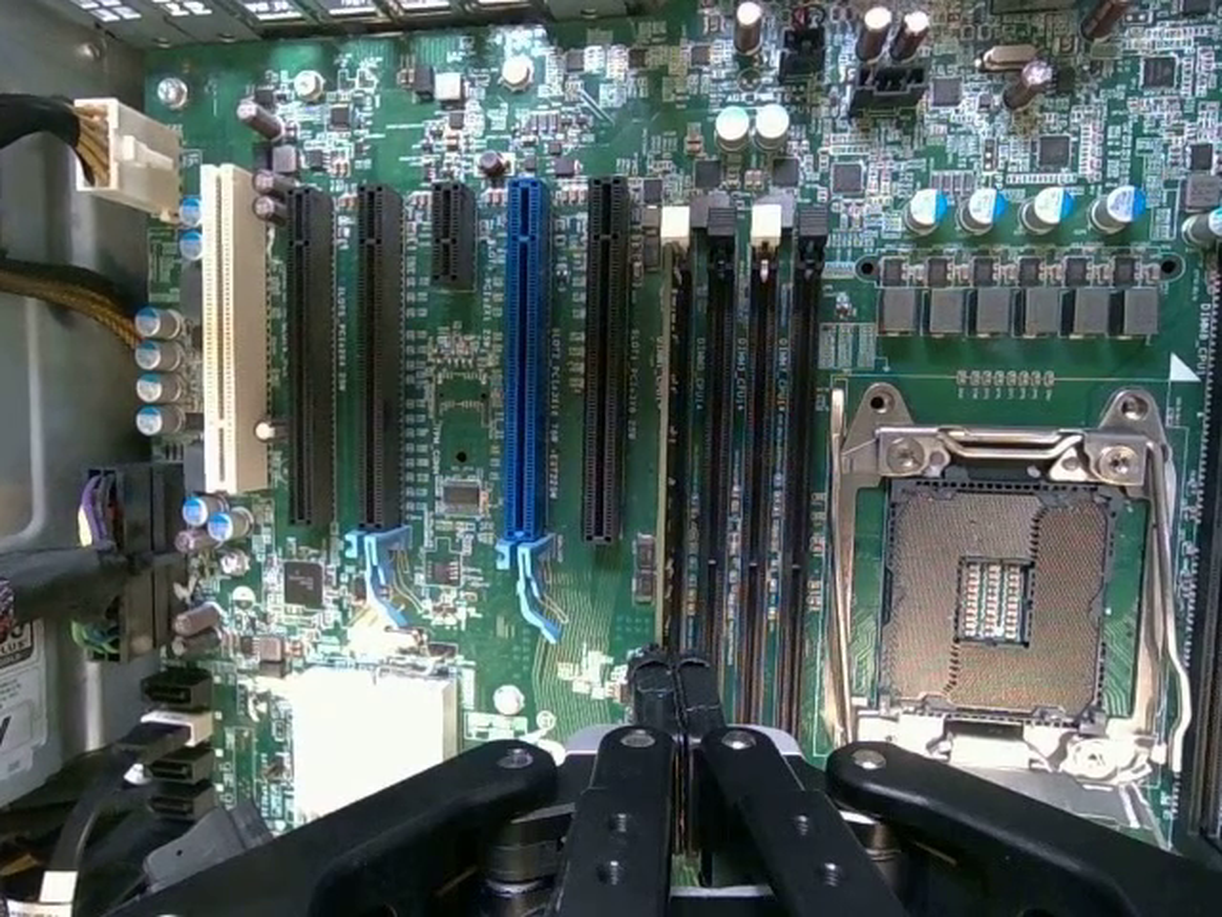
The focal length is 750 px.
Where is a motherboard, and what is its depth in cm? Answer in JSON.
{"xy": [766, 339], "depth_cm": 18.3}
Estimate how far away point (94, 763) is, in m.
0.218
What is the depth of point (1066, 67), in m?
0.171
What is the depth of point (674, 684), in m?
0.142
